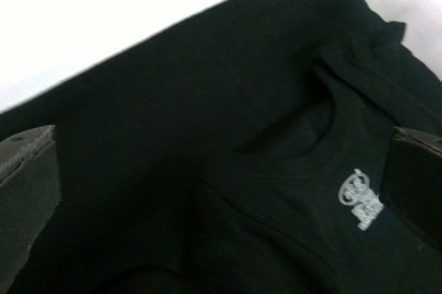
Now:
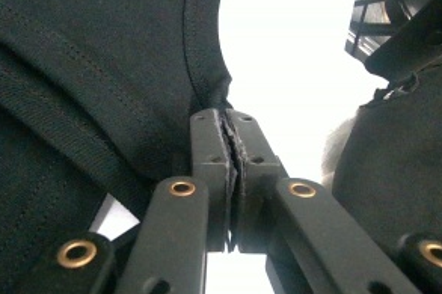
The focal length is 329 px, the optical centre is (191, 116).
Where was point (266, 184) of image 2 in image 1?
on the gripper
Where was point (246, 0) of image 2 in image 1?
out of view
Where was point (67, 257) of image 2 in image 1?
on the gripper
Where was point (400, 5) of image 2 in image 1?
out of view
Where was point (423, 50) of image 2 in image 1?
out of view
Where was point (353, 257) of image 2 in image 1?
on the gripper
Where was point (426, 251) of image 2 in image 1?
on the gripper
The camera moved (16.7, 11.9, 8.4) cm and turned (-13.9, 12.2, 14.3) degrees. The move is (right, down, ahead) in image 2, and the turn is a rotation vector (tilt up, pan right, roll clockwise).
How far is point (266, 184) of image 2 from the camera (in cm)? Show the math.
Match in image 1: it moves with the camera, so can't triangulate
Estimated depth: about 8.1 cm
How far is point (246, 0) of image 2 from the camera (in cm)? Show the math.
Match in image 1: out of view, so can't triangulate
Estimated depth: about 17.6 cm
